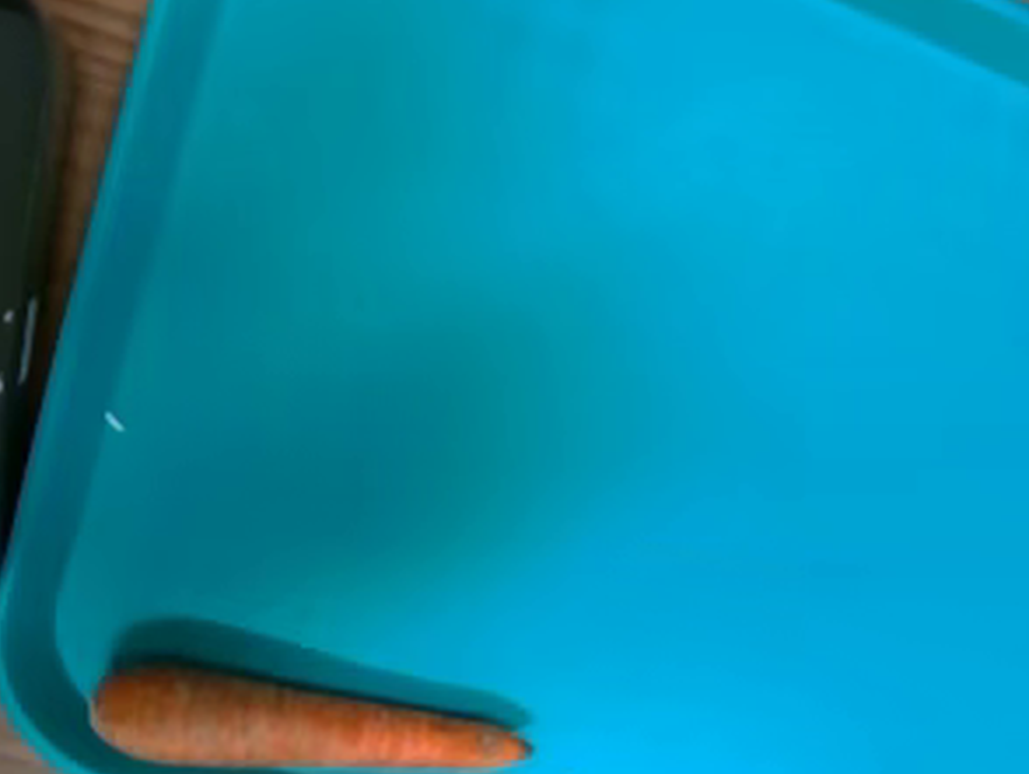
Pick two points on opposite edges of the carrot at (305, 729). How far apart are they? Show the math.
Actual size ≈ 12.8 cm
Edges: (95, 706), (526, 754)
Size in pixels = √((526 − 95)² + (754 − 706)²) = 434 px
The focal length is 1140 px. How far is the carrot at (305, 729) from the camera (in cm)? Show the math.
Depth = focal length × actual size / size in pixels = 1140 × 12.8 / 434 = 33.6 cm
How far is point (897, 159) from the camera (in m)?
0.331
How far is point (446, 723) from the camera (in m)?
0.351
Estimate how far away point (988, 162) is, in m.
0.334
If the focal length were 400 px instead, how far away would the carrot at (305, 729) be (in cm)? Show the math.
Depth = focal length × actual size / size in pixels = 400 × 12.8 / 434 = 11.8 cm
